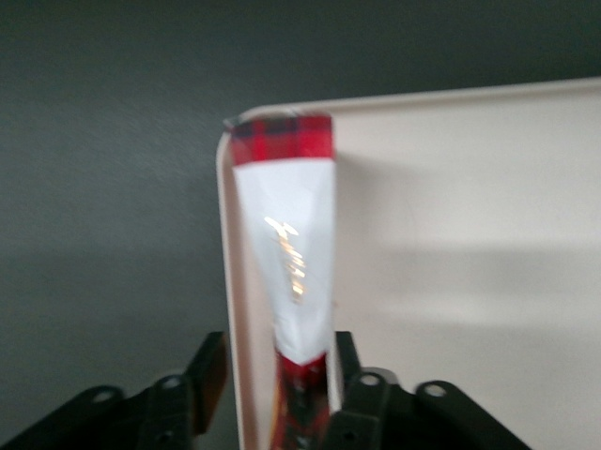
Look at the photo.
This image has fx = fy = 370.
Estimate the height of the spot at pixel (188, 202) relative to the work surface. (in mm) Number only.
0
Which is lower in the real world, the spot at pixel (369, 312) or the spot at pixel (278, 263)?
spot at pixel (369, 312)
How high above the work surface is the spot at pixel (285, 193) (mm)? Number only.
98
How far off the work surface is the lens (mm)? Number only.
241
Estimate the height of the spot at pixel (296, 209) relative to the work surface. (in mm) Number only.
99
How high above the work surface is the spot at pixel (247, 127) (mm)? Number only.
92
